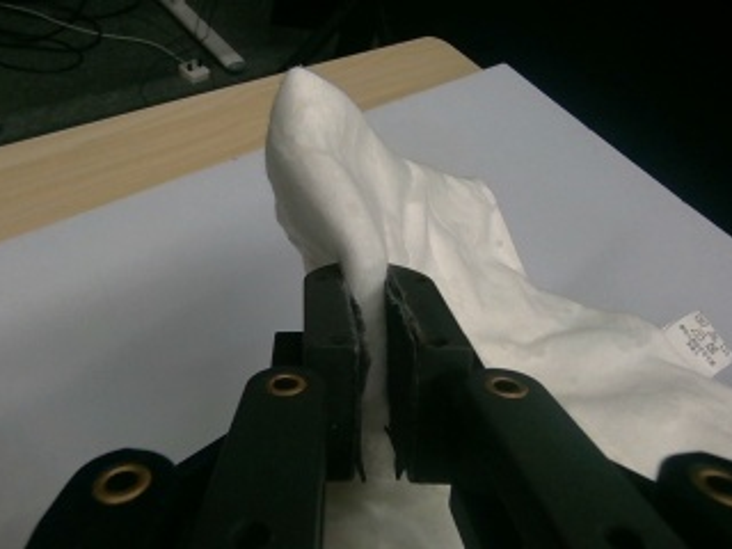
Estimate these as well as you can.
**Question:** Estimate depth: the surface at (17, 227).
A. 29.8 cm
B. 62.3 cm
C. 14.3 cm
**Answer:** A

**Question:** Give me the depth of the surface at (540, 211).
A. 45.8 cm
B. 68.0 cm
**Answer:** A

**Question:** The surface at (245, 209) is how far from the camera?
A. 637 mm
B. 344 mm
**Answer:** B

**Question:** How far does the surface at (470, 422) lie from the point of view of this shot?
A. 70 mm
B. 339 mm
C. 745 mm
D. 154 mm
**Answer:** A

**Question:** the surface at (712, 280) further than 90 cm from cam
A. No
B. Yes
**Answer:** A

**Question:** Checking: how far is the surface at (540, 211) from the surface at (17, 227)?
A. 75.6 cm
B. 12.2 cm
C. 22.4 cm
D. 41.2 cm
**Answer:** D

